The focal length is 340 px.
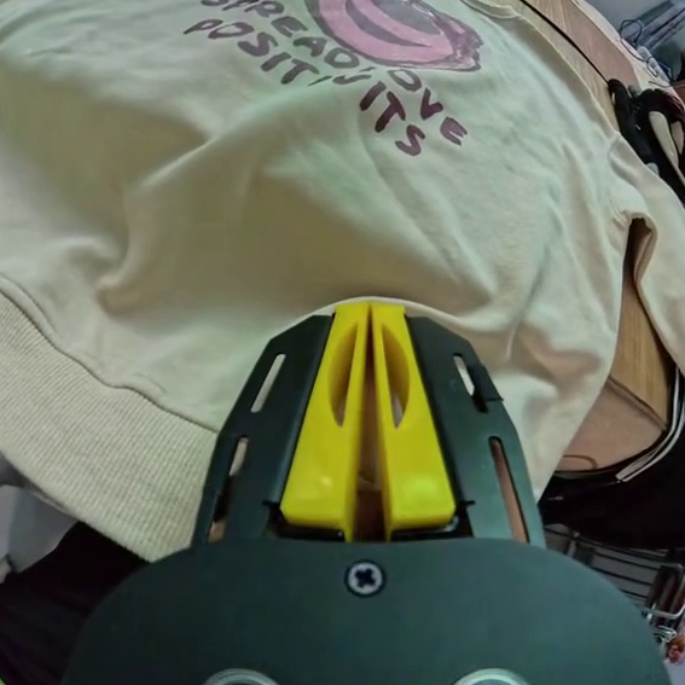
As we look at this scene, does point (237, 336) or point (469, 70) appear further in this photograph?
point (469, 70)

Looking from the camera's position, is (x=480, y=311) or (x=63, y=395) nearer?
(x=63, y=395)

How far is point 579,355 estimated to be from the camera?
221mm

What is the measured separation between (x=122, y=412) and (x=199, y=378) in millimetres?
44

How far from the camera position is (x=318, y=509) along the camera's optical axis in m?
0.063

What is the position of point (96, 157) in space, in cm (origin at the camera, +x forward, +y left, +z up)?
(15.8, 15.4, 10.9)

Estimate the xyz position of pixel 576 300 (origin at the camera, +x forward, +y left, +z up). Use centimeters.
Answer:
(23.7, -19.3, 3.3)

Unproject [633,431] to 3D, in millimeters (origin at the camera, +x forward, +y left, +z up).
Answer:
(292, -329, -108)

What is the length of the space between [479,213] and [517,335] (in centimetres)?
9.3

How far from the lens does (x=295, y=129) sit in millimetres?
181

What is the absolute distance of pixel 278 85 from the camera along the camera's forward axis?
0.188m

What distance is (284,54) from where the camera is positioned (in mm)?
195

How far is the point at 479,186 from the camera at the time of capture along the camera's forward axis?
0.231 meters

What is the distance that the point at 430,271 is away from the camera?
20.0 centimetres

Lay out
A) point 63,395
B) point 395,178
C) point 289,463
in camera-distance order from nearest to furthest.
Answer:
point 289,463 → point 63,395 → point 395,178

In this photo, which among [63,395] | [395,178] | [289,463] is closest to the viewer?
[289,463]

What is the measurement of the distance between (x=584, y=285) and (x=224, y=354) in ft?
0.940

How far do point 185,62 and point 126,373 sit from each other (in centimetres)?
20.5

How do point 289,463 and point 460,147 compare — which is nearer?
point 289,463

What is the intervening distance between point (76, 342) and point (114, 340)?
0.072 feet

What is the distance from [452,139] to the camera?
0.759ft

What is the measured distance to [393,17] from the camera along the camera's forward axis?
248mm

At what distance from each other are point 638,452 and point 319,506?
45.8cm
